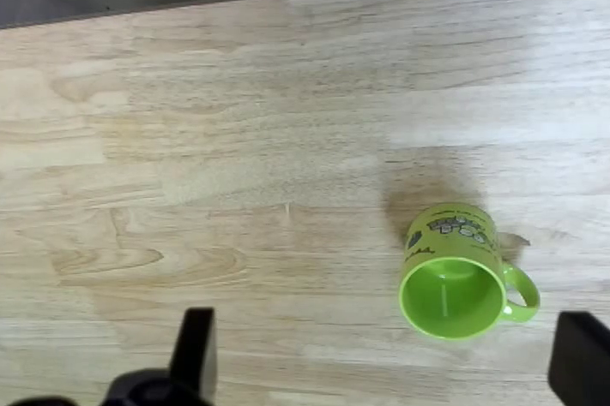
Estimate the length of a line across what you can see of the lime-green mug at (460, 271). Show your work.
Physical size ~ 12.0 cm
Opposite edges: (441, 204), (479, 333)
Size in the image = sqrt((479 - 441)**2 + (333 - 204)**2) = 134 px
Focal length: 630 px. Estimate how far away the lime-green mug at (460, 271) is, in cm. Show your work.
Depth = focal length * physical size / size in the image = 630 * 12.0 / 134 = 56.4 cm
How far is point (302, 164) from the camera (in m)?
0.589
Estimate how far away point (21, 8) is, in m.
1.540
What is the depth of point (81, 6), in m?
1.496
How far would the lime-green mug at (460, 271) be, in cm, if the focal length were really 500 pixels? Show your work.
Depth = focal length * physical size / size in the image = 500 * 12.0 / 134 = 44.8 cm
